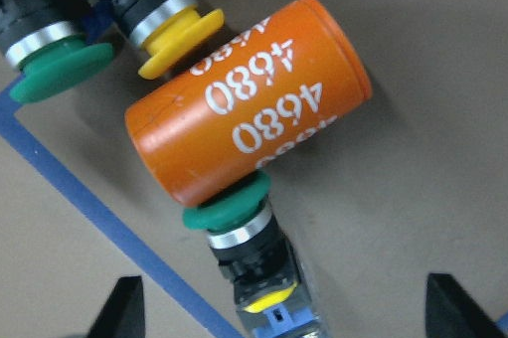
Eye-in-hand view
Question: The orange cylinder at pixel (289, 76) — how much sideways and how much up or down to line up? Roughly is fine.
Answer: Right: 0 cm; up: 7 cm

Question: Report the depth value at the orange cylinder. Roughly is fine.
Answer: 15 cm

